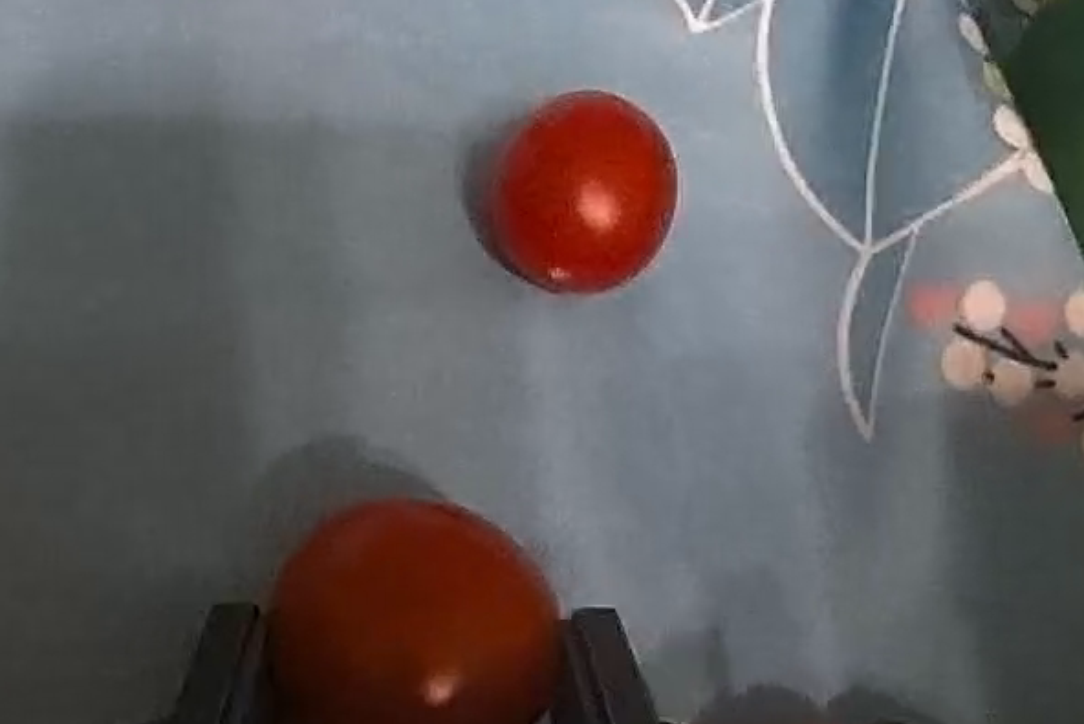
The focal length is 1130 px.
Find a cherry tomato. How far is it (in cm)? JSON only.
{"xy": [412, 640], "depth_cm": 10.7}
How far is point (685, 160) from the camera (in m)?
0.18
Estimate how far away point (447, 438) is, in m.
0.14
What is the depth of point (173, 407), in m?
0.13
